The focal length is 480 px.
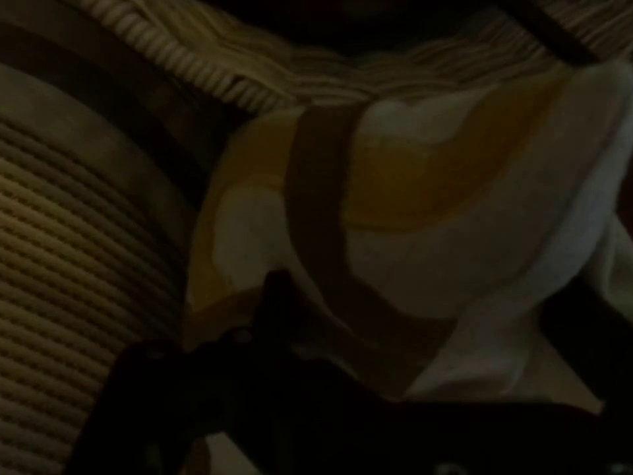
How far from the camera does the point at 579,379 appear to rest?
0.149m

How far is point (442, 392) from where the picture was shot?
0.147 m

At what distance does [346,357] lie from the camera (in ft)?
0.497

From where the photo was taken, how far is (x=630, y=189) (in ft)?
3.938

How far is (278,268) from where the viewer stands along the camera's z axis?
15.5 centimetres

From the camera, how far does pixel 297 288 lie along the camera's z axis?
0.496 ft
